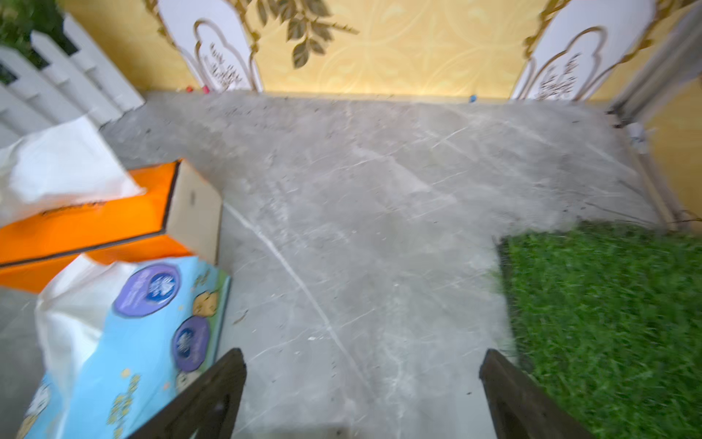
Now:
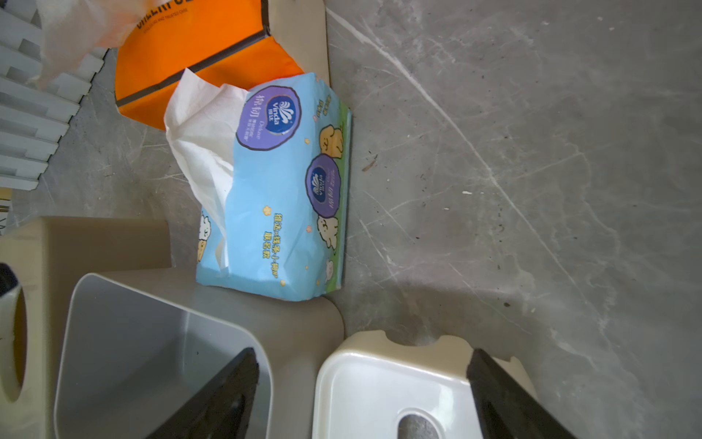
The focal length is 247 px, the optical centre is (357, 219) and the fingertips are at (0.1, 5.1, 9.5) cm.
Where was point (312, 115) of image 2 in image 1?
[189, 287]
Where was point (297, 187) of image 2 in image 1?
[161, 347]
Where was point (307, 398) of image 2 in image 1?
out of view
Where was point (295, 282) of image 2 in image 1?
out of view
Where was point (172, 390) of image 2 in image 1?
out of view
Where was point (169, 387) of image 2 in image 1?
out of view
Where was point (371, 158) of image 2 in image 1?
[242, 313]
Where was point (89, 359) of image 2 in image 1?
out of view
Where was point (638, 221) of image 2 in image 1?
[408, 351]
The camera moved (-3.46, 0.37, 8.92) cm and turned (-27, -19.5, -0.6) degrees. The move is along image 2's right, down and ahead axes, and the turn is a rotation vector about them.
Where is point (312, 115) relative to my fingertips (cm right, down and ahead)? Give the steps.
In image 1: (189, 287)
Lens distortion: small, but non-square pixels can throw off triangulation
Depth by eye ≈ 16.0 cm
Right of the camera ≈ -3.0 cm
Down from the camera ≈ -6.3 cm
Offset = (right, down, depth) - fingertips = (-3.0, -6.3, 16.0) - (0.1, 5.1, 9.5) = (-3.1, -11.4, 6.5) cm
Would closing now pinch that exact spot? no
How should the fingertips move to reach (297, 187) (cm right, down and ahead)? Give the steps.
In image 1: (161, 347)
Lens distortion: small, but non-square pixels can throw off triangulation
Depth by eye ≈ 15.5 cm
Right of the camera = (x - centre x) × depth / focal length = (297 - 357) × 15.5 / 247 = -3.8 cm
Down from the camera = (y - centre y) × depth / focal length = (187 - 219) × 15.5 / 247 = -2.0 cm
Offset = (right, down, depth) - fingertips = (-3.8, -2.0, 15.5) - (0.1, 5.1, 9.5) = (-3.9, -7.1, 6.0) cm
Would closing now pinch that exact spot? no
